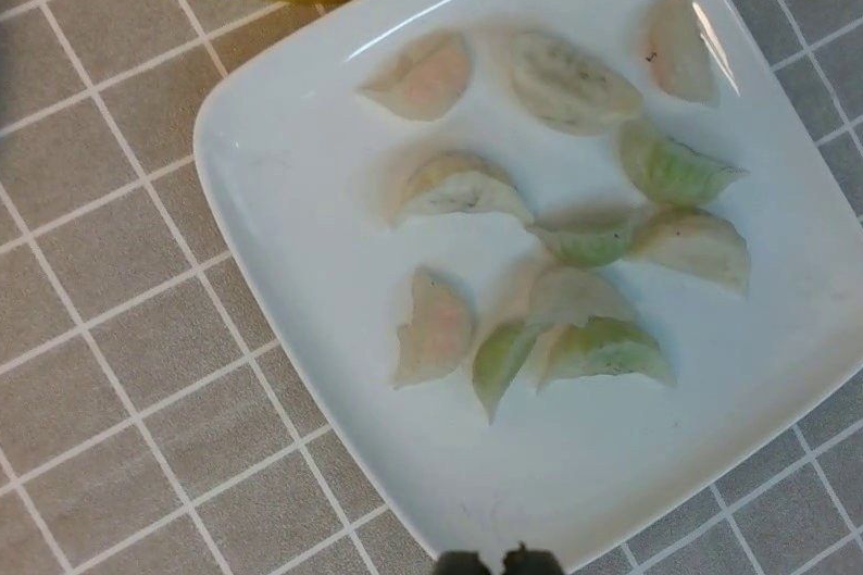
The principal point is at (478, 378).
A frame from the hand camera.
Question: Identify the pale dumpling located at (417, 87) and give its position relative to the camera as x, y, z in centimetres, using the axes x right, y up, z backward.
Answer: -2.4, 11.5, -38.9

